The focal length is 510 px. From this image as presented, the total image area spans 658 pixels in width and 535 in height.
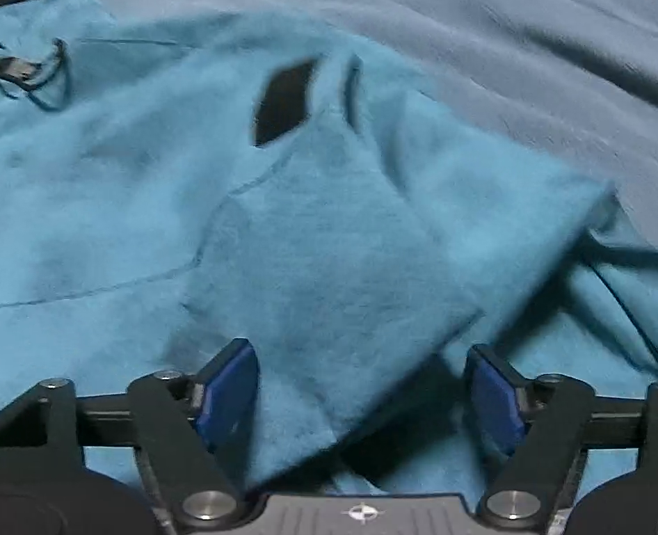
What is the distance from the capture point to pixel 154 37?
343 millimetres

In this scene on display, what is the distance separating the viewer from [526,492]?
61 millimetres

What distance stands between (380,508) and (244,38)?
0.328 meters

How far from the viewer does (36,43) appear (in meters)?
0.477

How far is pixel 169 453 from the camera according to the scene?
0.240 feet

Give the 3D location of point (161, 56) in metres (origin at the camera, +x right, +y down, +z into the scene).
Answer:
(-0.122, -0.148, 0.342)

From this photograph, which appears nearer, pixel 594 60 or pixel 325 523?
pixel 325 523

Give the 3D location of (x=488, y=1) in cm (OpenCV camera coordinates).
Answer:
(14.5, -24.5, 42.7)

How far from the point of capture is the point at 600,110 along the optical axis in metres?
0.310

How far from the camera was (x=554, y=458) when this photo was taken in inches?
2.69

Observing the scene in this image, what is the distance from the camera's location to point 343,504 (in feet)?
0.203

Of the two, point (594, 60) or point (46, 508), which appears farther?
point (594, 60)

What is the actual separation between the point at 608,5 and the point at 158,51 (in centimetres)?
39.0

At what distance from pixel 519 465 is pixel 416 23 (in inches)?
17.00

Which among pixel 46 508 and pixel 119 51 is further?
pixel 119 51

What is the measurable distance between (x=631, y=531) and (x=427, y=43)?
0.418 metres

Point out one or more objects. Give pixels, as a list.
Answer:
- jacket [80,197]

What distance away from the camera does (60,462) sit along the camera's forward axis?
6.5 cm
